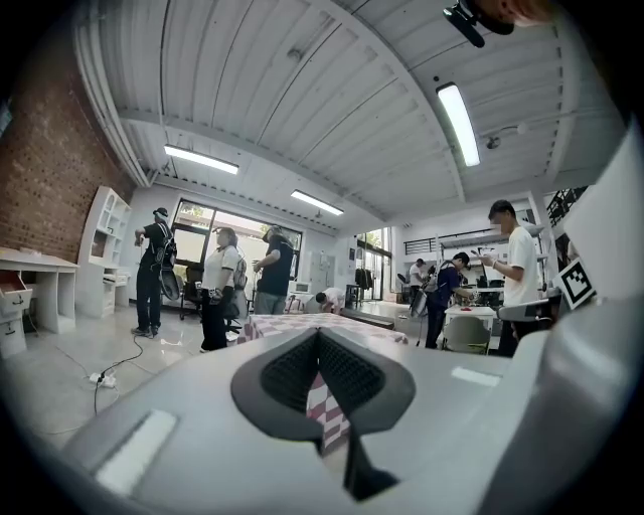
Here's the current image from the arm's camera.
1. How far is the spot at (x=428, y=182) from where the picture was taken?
about 7.6 ft
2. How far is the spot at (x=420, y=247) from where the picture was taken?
about 19.4 ft
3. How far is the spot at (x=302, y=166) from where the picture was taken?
about 7.9 ft
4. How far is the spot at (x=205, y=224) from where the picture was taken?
about 10.8 ft
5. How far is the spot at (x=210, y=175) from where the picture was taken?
about 8.7 ft
